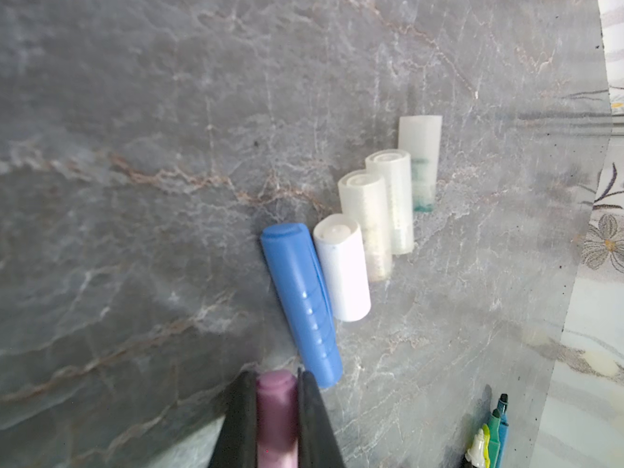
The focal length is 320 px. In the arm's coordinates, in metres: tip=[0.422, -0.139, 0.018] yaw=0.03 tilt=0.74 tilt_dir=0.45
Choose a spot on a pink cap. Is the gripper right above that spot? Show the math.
Pink cap: pixel (275, 420)
Going straight down, the gripper lands at: (256, 372)
Error right in the picture ≈ -0.012 m, after correcting for the viewing angle (in raw pixels, the point is right of the landing spot)
Error up in the picture ≈ 0.008 m, after correcting for the viewing angle (in raw pixels, the point is below the landing spot)
Picture right, in the arm's axes = (cos(yaw), sin(yaw)) = (cos(0.03), sin(0.03)) = (1.000, 0.030)
Picture up, in the arm's axes = (-sin(yaw), cos(yaw)) = (-0.030, 1.000)
Move = error right · picture right + error up · picture up = -0.012 · (1.000, 0.030) + 0.008 · (-0.030, 1.000) = (-0.012, 0.008) m
Target = tip + move = (0.422, -0.139) + (-0.012, 0.008) = (0.410, -0.131) m
Length of the move = √((-0.012)² + 0.008²) = 0.014 m
Lined up (within 0.02 m)? 0.014 < 0.02, so yes
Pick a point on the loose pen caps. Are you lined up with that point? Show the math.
Loose pen caps: pixel (362, 220)
Going straight down, the gripper lands at: (256, 372)
Error right in the picture ≈ 0.036 m
Error up in the picture ≈ 0.044 m
Picture right, in the arm's axes = (cos(yaw), sin(yaw)) = (cos(0.03), sin(0.03)) = (1.000, 0.030)
Picture up, in the arm's axes = (-sin(yaw), cos(yaw)) = (-0.030, 1.000)
Move = error right · picture right + error up · picture up = 0.036 · (1.000, 0.030) + 0.044 · (-0.030, 1.000) = (0.035, 0.045) m
Target = tip + move = (0.422, -0.139) + (0.035, 0.045) = (0.457, -0.094) m
Length of the move = √(0.035² + 0.045²) = 0.057 m
Lined up (within 0.02 m)? 0.057 ≥ 0.02, so no
